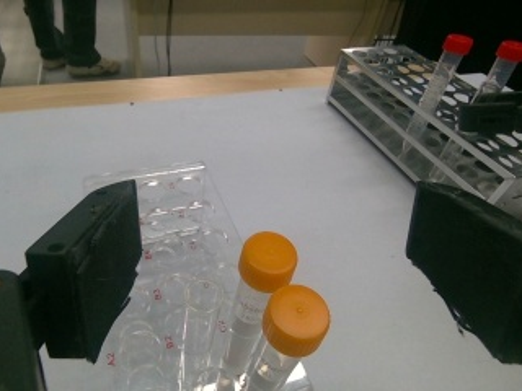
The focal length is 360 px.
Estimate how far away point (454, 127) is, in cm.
31.6
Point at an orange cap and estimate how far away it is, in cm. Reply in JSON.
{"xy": [297, 311], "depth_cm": 11.3}
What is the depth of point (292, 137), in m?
0.41
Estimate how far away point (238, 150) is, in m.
0.38
